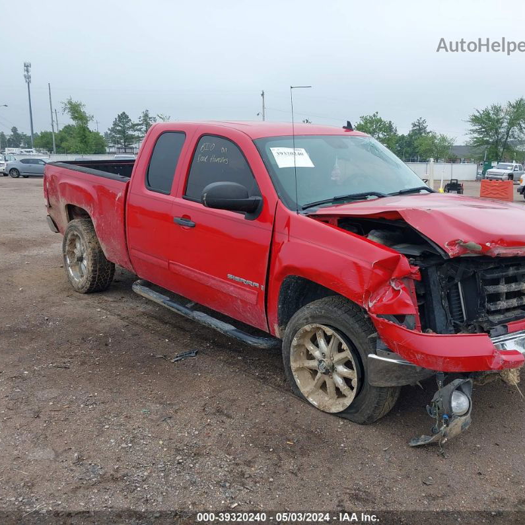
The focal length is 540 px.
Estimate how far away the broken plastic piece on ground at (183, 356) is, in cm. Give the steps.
Endpoints: (171, 360), (198, 351)
Actual size ≈ 24.0 cm
Apparent size = √((198 - 171)² + (360 - 351)²) = 28 px
Depth = focal length · actual size / apparent size = 540 · 24.0 / 28 = 462.9 cm
